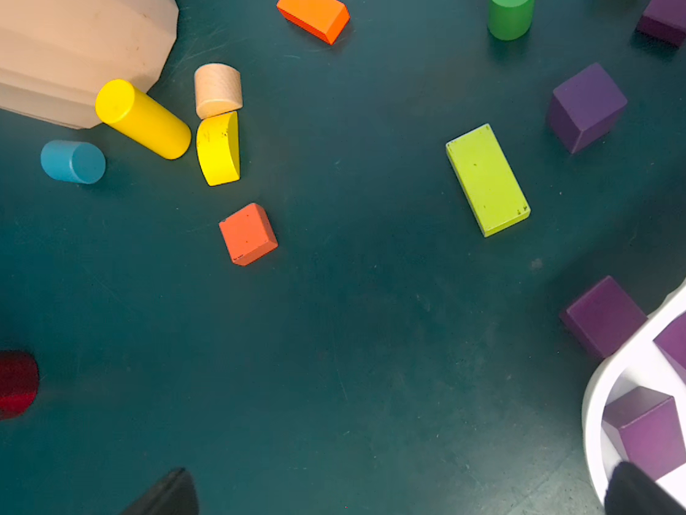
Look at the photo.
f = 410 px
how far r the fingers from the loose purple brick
roughly 15.8 cm
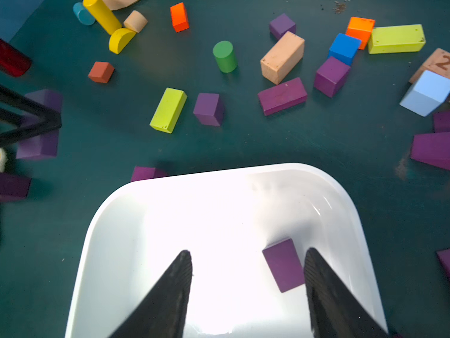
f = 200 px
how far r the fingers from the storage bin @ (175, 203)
roughly 17.5 cm
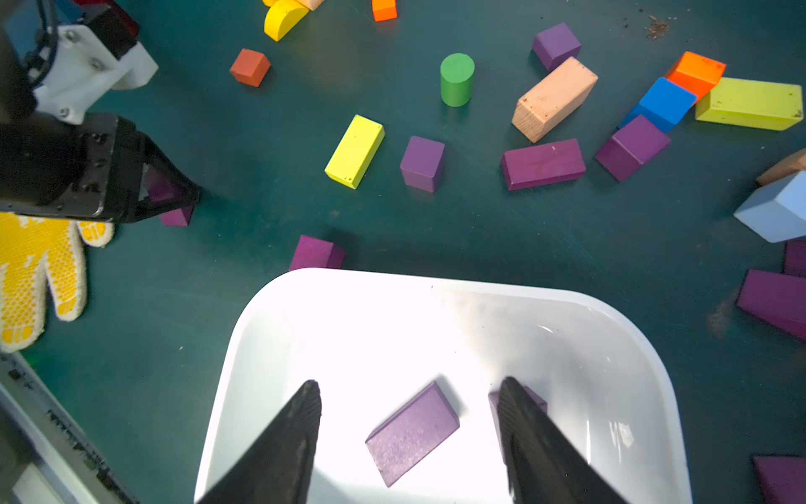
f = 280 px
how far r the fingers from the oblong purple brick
roughly 12.5 cm
